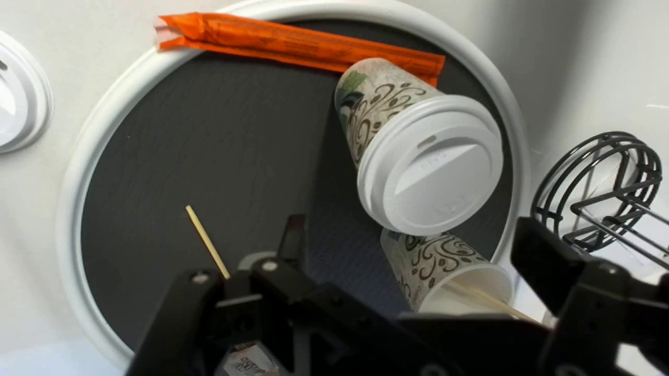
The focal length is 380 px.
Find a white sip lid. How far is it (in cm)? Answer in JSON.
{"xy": [430, 163], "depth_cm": 21.0}
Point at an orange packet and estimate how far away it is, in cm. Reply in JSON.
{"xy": [231, 34], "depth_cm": 25.7}
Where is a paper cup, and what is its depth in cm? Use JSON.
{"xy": [440, 268], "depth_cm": 30.0}
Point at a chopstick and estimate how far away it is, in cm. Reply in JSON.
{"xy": [189, 209], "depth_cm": 32.2}
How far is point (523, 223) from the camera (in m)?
0.153
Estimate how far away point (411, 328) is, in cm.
8.9
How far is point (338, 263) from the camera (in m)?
0.398
